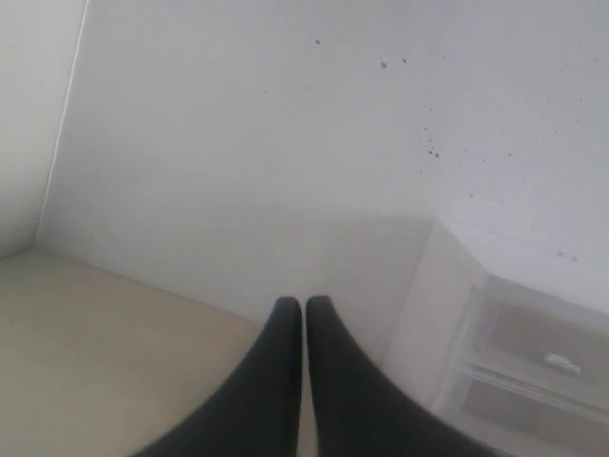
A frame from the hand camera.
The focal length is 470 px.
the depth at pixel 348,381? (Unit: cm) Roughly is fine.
It's 8 centimetres away.
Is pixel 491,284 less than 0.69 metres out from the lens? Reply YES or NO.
YES
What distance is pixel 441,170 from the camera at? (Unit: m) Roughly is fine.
The depth is 0.62 metres.
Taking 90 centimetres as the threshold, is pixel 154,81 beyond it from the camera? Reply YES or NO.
NO
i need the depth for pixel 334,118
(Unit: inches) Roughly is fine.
That's 25 inches.
